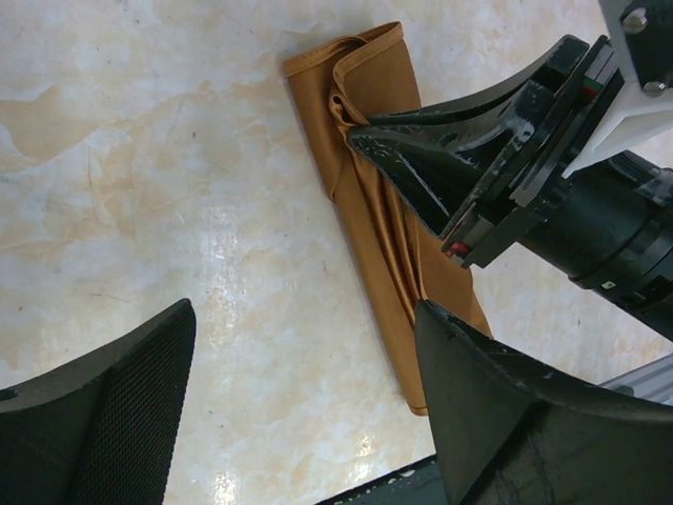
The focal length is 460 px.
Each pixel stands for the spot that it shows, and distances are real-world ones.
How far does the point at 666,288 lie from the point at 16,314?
0.274 meters

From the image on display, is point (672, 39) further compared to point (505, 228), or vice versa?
point (505, 228)

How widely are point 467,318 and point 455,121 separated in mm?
180

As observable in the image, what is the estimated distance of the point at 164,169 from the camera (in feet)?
0.732

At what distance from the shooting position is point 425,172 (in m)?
0.238

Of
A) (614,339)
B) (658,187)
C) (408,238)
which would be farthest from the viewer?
(614,339)

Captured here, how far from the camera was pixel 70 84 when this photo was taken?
7.60 inches

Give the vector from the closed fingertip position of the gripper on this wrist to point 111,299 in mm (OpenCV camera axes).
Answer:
(-101, 4, 68)

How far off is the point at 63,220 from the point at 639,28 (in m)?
0.223

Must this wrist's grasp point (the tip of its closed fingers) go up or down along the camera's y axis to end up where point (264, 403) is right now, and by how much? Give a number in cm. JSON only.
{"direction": "down", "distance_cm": 7.5}

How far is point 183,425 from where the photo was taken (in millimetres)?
249

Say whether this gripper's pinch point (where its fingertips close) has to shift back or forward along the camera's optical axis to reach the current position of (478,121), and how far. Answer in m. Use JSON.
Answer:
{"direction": "forward", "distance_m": 0.046}

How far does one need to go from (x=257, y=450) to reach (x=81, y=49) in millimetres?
241

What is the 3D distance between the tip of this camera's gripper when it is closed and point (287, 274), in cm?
12.9

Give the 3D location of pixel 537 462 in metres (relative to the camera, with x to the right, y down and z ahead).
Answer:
(0.031, 0.033, 0.073)

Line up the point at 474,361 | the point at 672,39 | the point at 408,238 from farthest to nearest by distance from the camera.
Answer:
1. the point at 408,238
2. the point at 672,39
3. the point at 474,361

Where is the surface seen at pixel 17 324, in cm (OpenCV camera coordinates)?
(-14.4, 3.3, 19.3)

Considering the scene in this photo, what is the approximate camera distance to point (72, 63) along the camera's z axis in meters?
0.192

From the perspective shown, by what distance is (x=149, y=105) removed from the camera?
0.704 ft

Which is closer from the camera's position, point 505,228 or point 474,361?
point 474,361

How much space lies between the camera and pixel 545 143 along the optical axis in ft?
0.542

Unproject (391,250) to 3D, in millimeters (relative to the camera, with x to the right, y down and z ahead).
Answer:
(35, -1, 298)

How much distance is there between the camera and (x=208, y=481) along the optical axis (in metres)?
0.264

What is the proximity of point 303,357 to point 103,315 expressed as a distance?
126mm

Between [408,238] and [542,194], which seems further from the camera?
[408,238]

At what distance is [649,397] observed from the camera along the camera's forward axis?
2.151ft

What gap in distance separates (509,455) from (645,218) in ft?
0.472
